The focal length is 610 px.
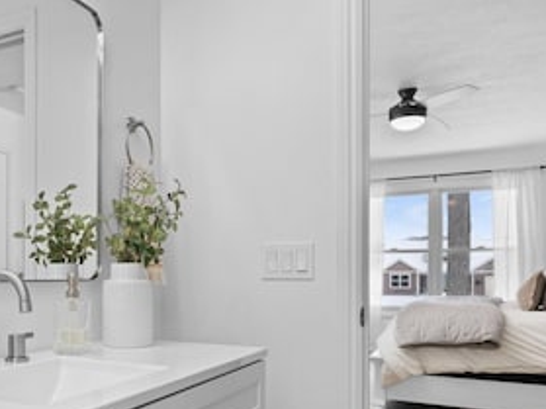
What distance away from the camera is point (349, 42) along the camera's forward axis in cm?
195

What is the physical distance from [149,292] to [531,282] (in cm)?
459

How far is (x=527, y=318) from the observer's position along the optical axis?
4689 mm

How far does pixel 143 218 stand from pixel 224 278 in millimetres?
422

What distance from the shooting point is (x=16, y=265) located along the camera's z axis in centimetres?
146

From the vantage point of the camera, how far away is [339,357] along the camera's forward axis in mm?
1872

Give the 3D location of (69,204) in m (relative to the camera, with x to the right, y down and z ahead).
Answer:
(-0.56, 0.00, 1.60)

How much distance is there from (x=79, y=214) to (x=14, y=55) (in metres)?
0.47

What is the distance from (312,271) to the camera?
194cm

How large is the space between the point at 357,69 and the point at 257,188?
46 cm

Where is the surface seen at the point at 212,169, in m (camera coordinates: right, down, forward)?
(-0.22, -0.12, 2.10)

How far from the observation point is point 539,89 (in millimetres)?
5299

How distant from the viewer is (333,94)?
1950 millimetres

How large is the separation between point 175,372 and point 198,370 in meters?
0.05

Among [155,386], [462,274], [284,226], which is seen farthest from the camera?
[462,274]

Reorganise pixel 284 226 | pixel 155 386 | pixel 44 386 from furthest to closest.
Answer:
pixel 284 226
pixel 44 386
pixel 155 386

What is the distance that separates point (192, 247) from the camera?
6.90 feet

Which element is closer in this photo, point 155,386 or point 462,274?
point 155,386

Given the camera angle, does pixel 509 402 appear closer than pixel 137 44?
No

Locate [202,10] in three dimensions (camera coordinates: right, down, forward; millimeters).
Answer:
(-257, -667, 2169)

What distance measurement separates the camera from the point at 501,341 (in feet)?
15.0

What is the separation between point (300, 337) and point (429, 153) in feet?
19.9
